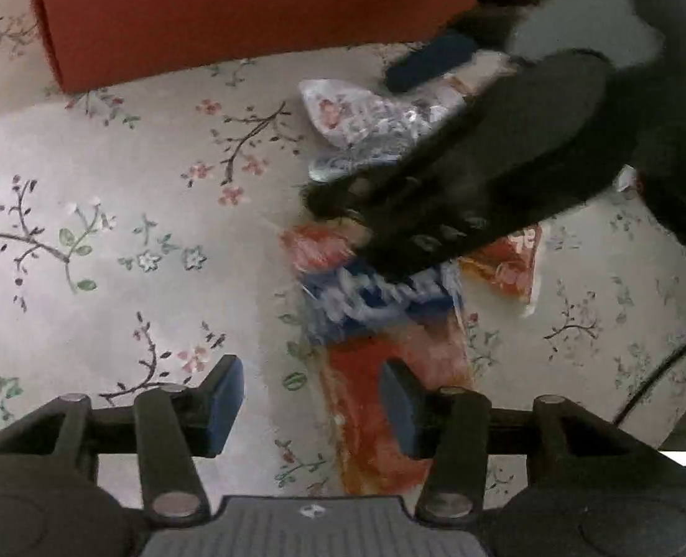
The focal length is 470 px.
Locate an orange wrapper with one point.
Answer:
(370, 413)

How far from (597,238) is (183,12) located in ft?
0.870

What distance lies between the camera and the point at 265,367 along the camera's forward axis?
179 mm

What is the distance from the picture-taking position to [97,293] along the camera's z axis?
161mm

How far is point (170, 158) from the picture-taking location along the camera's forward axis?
0.596ft

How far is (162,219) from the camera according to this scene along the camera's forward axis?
17.6 centimetres

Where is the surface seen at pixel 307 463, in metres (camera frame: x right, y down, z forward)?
(-0.014, 0.075, 0.177)

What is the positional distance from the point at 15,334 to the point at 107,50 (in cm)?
12.1

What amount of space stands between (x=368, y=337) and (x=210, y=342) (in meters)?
0.061

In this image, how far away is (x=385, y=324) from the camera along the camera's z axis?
16.3 centimetres

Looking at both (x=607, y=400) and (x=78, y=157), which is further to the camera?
(x=607, y=400)

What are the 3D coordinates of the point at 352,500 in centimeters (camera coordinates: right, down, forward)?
(0.2, 3.3, 6.4)

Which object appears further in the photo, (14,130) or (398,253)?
(14,130)

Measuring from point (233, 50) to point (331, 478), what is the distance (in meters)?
0.196

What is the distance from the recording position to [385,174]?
0.502ft

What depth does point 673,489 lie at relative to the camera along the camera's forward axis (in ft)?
0.184

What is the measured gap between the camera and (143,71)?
18.1cm

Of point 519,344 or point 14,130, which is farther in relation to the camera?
point 519,344
